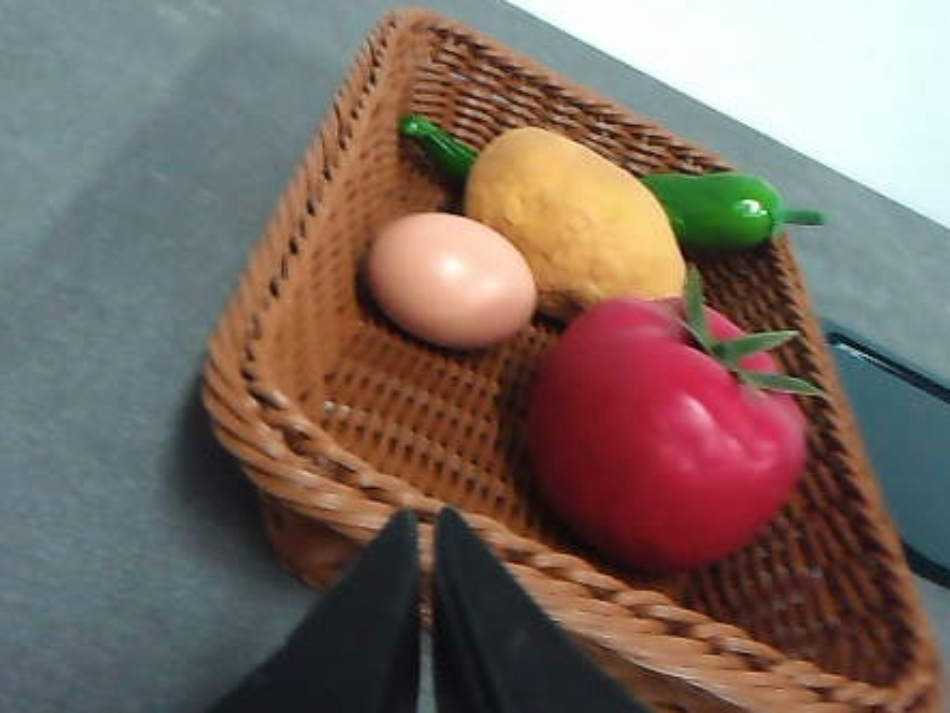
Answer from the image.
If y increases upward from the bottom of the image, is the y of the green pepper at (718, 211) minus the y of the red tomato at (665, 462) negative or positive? positive
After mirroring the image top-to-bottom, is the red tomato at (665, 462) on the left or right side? right
